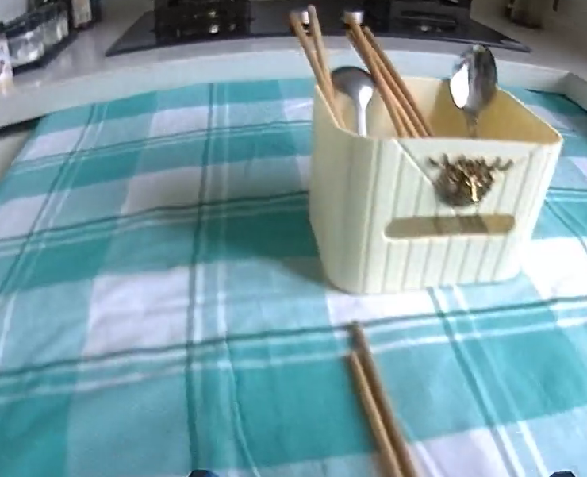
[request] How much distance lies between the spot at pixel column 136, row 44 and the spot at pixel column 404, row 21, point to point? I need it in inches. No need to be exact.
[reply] 20 inches
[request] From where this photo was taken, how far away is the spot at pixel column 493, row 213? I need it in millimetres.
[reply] 320 millimetres
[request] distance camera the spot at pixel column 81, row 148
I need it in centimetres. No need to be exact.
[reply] 58 centimetres
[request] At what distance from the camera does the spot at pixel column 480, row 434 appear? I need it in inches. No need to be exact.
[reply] 10 inches
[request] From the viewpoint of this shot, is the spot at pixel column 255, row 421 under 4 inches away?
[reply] No
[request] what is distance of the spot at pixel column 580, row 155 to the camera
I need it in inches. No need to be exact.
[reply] 23 inches
